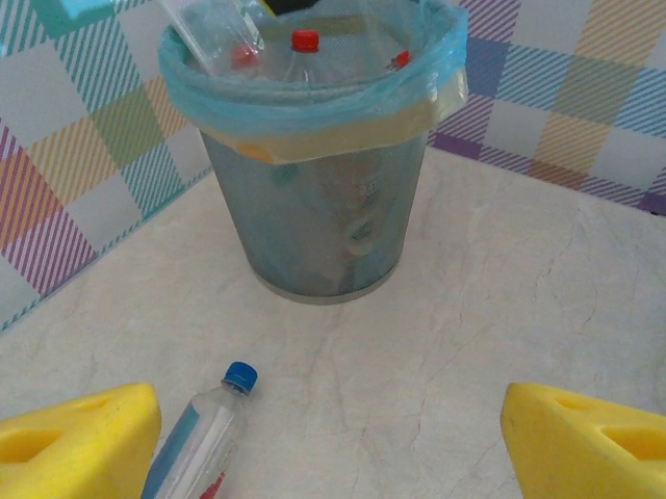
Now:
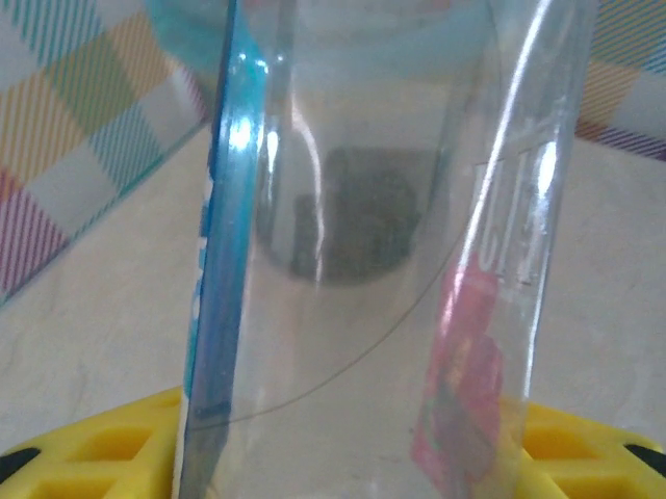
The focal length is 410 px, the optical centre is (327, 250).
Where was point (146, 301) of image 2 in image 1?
[153, 307]
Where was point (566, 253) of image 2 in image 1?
[530, 285]
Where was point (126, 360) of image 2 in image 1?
[130, 354]
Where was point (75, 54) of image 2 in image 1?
[116, 102]
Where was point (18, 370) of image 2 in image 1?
[42, 357]
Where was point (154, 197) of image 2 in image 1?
[171, 221]
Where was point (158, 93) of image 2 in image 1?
[183, 134]
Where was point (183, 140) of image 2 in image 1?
[203, 175]
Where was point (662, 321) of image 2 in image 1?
[613, 351]
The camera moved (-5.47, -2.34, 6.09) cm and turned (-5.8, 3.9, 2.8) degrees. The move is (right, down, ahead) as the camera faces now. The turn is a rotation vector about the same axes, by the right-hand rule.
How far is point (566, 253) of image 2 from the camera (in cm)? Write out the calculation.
In image 1: (530, 285)
Lens distortion: small
Corrected for the turn = (530, 285) rotated by (5.8, -3.9, -2.8) degrees = (496, 234)
Parallax in x = 496 - 566 = -70 px
Pixels from centre = 496 - 327 = 169 px
Depth = (focal length * move right - pixels from centre * move ahead) / parallax = (410 * (-5.47) - 169 * 6.09) / (-70) = (-2242.7 - 1029.21) / (-70) = -3271.91 / (-70) = 46.7 cm
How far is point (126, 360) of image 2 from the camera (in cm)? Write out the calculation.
In image 1: (130, 354)
Lens distortion: small
Corrected for the turn = (130, 354) rotated by (5.8, -3.9, -2.8) degrees = (104, 324)
Parallax in y = 324 - 360 = -36 px
Pixels from centre = 324 - 250 = 74 px
Depth = (focal length * move down - pixels from centre * move ahead) / parallax = (410 * (-2.34) - 74 * 6.09) / (-36) = (-959.4 - 450.66) / (-36) = -1410.06 / (-36) = 39.2 cm
